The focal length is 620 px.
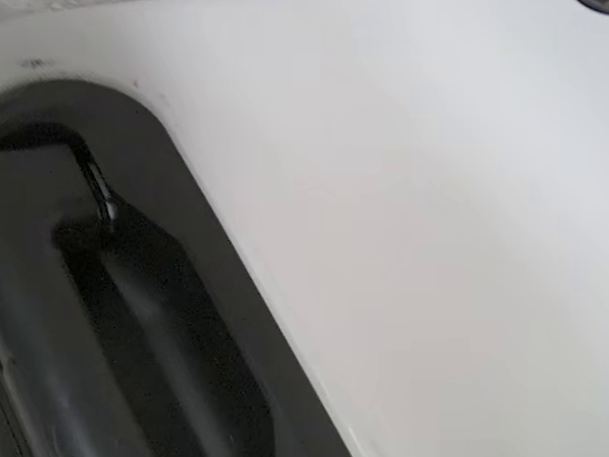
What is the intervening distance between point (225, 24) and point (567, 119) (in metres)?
0.143

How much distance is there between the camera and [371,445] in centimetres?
15.9

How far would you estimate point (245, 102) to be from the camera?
0.228 metres

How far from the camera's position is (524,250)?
221 millimetres

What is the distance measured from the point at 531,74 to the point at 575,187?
6.1cm

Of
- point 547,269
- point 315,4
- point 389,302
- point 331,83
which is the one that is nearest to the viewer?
point 389,302

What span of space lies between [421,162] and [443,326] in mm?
66

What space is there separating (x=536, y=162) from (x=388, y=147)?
0.203 ft

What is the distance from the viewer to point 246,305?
174mm

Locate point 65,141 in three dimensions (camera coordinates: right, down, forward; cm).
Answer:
(-7.5, -2.3, 19.9)

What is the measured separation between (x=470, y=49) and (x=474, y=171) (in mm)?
70

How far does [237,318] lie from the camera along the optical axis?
171mm

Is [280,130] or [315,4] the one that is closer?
[280,130]

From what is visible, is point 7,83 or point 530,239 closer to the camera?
point 7,83

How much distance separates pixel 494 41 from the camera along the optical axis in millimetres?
299

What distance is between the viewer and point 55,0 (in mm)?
600

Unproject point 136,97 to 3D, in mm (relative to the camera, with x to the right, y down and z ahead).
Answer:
(-56, -38, 215)

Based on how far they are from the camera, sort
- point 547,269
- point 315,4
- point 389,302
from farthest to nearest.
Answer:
1. point 315,4
2. point 547,269
3. point 389,302

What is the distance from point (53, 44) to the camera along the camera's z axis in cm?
21.9

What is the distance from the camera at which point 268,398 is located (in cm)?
15.9

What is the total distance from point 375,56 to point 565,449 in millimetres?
158

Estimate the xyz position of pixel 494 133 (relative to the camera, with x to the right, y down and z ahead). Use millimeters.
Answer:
(73, -31, 258)
